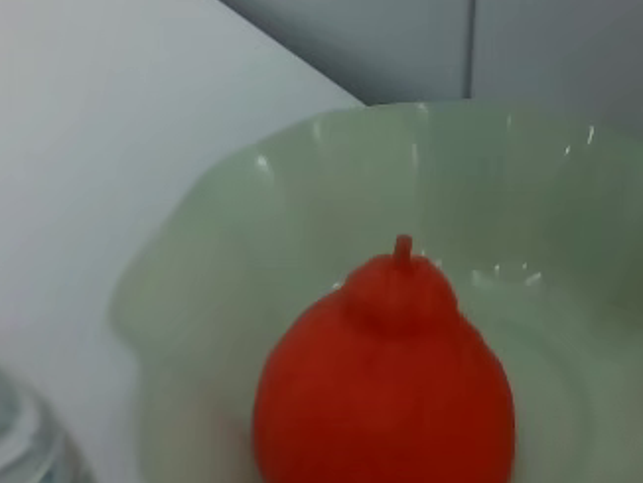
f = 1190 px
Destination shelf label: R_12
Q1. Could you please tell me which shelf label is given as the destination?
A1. The destination shelf label is R_12.

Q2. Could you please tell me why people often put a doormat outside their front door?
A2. People put one there so that visitors can wipe dirt and water off their shoes before going inside.

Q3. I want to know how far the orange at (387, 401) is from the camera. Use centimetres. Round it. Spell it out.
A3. thirty-five centimetres

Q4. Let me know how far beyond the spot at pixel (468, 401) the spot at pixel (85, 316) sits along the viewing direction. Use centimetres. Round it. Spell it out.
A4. ten centimetres

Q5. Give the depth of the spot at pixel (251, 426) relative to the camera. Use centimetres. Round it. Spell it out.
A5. forty centimetres

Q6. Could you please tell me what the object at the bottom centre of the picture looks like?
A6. It is a red, rounded object shaped like a pear or similar fruit, with a short stem on top.

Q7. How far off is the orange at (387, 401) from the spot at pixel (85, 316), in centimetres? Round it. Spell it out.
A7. fifteen centimetres

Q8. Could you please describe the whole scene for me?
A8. A pale green, glossy bowl with a wavy rim stands on a white surface and holds a red, fruit-shaped object with a little stem. Part of a shiny, clear or pale object shows in the bottom left corner. A plain grey background with a dark vertical line is visible at the top right.

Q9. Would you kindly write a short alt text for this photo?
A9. A red fruit-shaped object sits in a pale green bowl with a wavy rim on a white surface.

